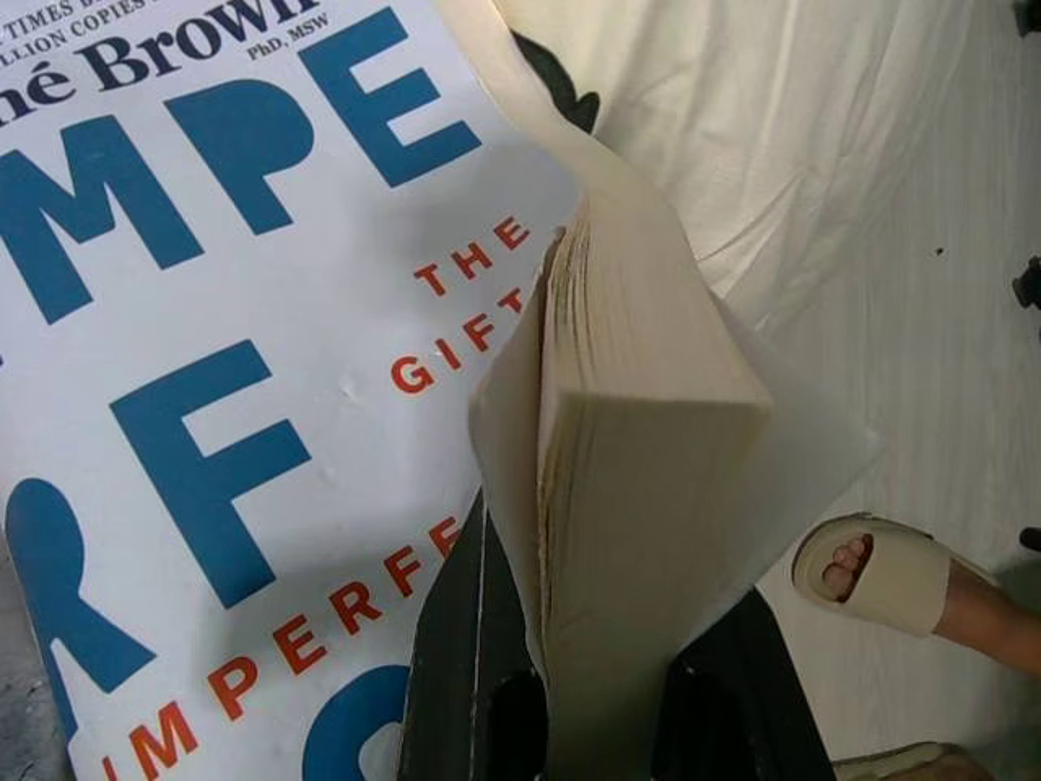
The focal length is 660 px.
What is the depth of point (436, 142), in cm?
13.7
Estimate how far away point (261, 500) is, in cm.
10.8
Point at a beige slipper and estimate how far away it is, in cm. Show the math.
Position in the image: (901, 584)
Endpoints: (877, 623), (910, 529)
Size in the image = sqrt((910 - 877)^2 + (623 - 529)^2) = 100 px
Real size: about 10.3 cm
Depth = focal length * real size / size in the image = 660 * 10.3 / 100 = 68.0 cm
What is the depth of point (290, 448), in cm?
11.2
